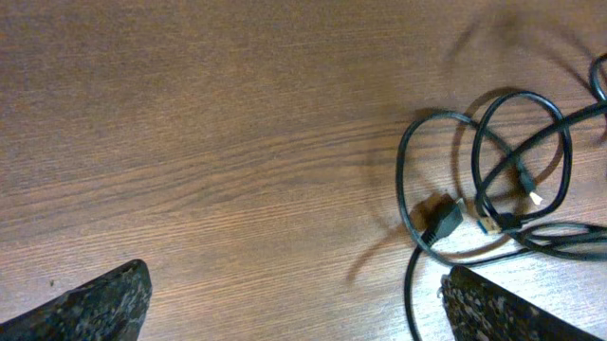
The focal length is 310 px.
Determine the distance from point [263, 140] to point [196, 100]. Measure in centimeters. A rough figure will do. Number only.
6
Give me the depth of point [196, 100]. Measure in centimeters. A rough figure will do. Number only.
22
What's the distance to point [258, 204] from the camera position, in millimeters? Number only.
231
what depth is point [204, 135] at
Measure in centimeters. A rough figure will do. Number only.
22
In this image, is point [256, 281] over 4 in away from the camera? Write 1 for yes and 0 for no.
1
